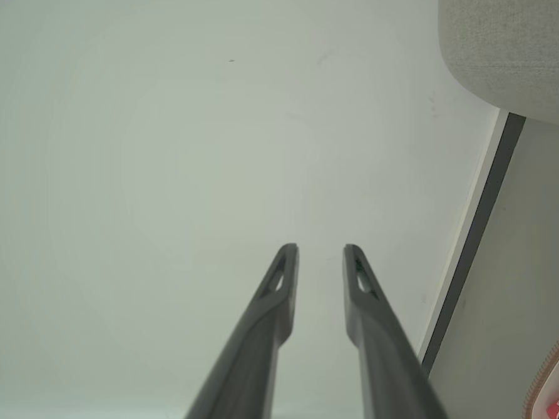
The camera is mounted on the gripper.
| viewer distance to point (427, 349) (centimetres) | 84.3 |
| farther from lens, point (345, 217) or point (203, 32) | point (345, 217) |
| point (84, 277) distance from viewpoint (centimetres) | 78.1 |
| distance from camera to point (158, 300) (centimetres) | 80.9 |
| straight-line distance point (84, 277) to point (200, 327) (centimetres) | 30.0 |
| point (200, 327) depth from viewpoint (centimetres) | 84.6 |
